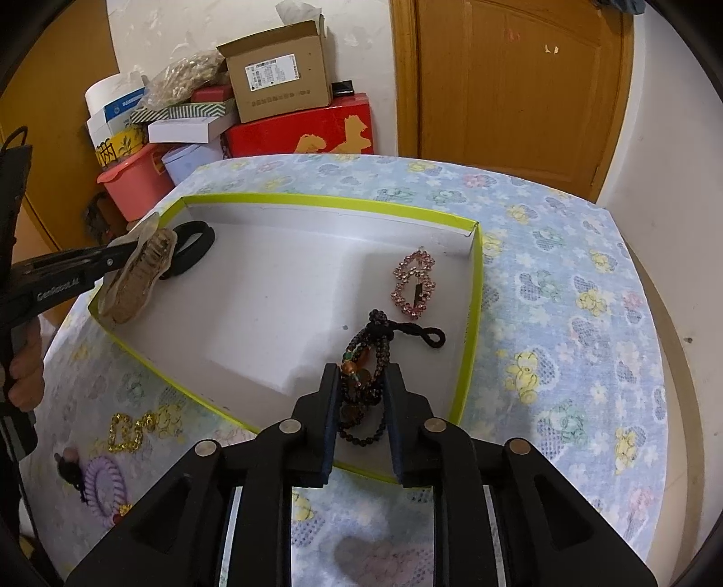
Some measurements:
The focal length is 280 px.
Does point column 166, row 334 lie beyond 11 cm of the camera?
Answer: Yes
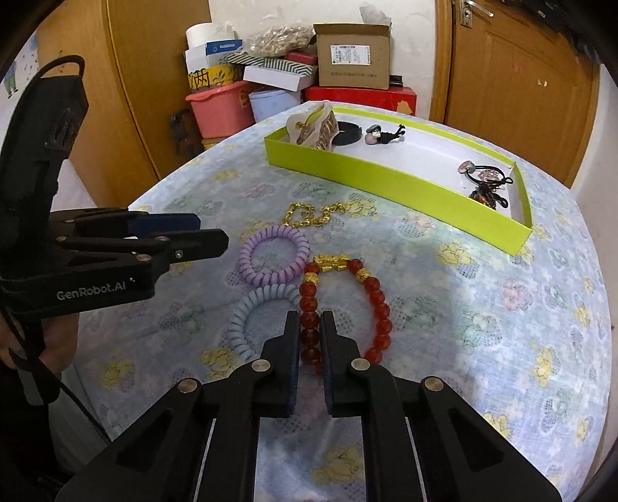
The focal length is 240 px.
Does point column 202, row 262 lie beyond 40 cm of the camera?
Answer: No
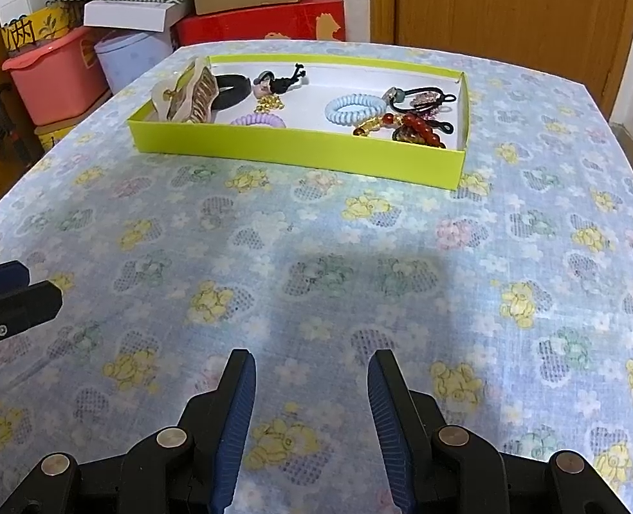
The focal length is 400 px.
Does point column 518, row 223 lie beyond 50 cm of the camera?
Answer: No
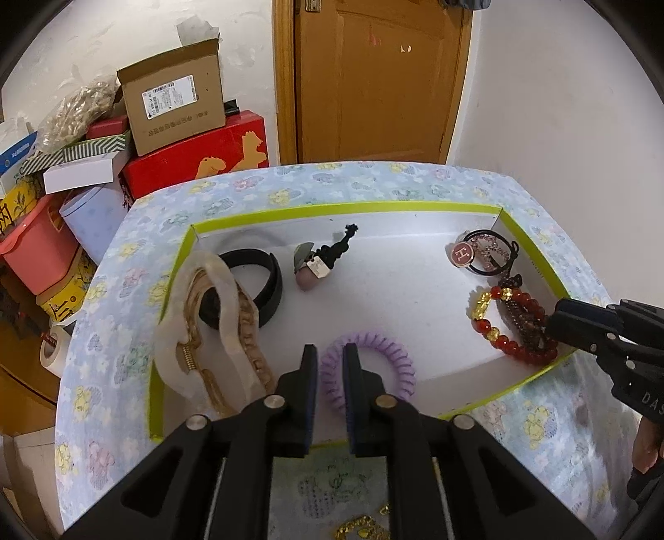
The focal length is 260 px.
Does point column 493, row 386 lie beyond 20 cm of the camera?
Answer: No
